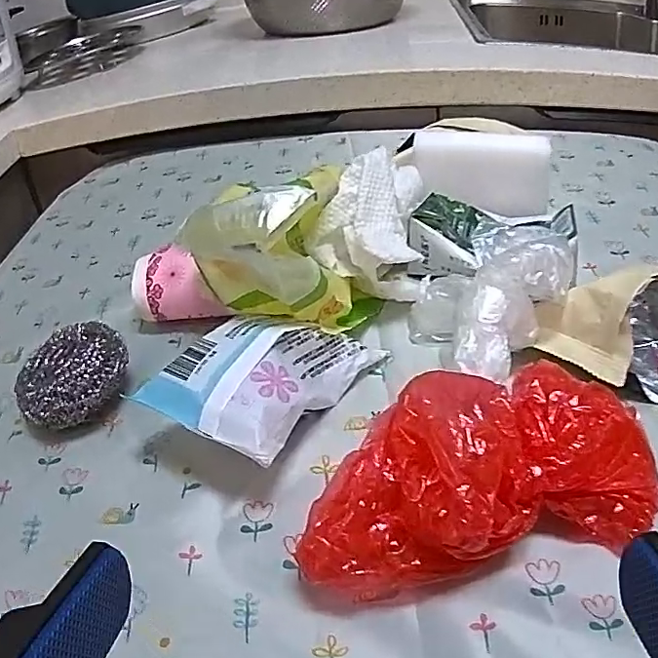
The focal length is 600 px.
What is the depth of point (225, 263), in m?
0.295
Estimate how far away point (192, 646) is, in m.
0.230
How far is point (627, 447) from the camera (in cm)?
23.9
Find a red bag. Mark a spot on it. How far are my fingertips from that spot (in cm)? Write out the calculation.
Where the fingertips would meet: pixel (369, 522), depth ≈ 13.1 cm
Red bag: pixel (456, 469), depth ≈ 20.7 cm
Ahead = object depth - fingertip depth = 20.7 - 13.1 = 7.6 cm
Right of the fingertips ≈ 3.1 cm
Down from the fingertips ≈ 0.2 cm
Total distance = √(ahead² + right² + down²) = √(7.6² + 3.1² + 0.2²) = 8.2 cm
